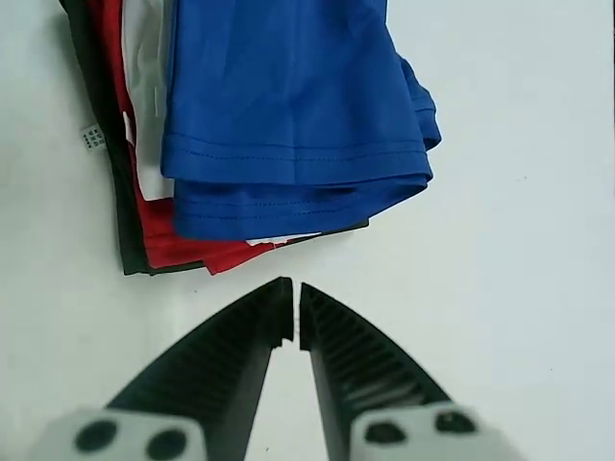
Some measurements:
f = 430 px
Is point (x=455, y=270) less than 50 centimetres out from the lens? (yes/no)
yes

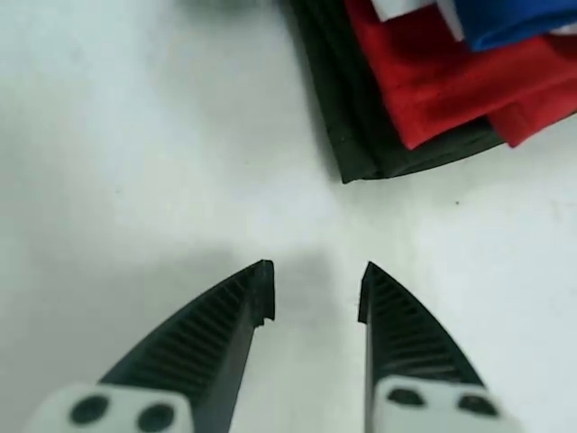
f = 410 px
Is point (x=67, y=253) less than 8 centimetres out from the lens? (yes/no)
no

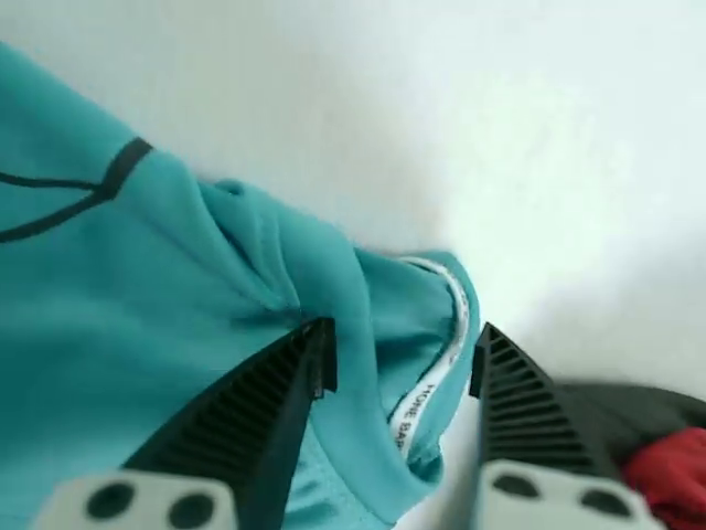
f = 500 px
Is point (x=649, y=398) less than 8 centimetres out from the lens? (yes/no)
no

